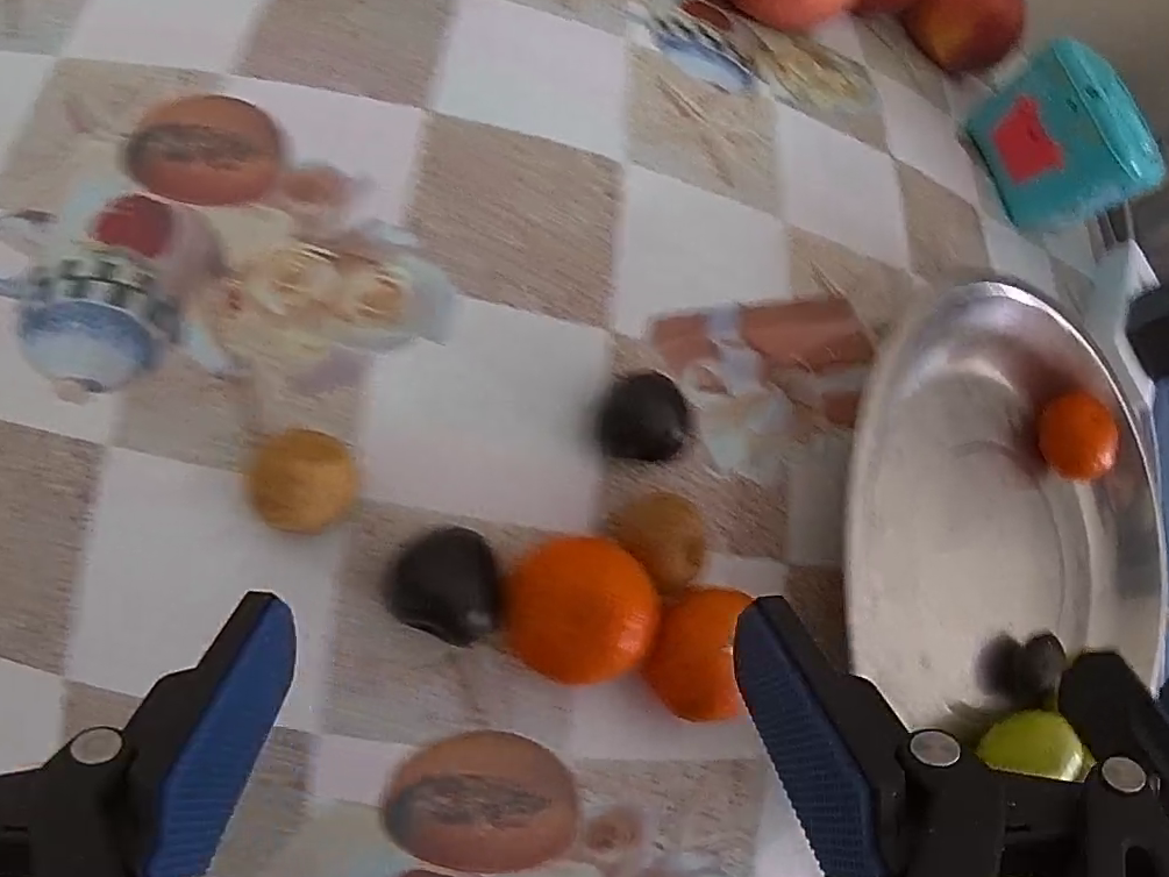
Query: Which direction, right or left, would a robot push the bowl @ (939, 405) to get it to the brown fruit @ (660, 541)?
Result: left
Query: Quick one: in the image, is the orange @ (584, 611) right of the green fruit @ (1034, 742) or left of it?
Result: left
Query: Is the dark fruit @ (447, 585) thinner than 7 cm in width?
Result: yes
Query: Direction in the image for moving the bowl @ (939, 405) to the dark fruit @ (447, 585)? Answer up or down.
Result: down
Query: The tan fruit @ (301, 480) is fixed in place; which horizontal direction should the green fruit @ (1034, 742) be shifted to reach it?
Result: left
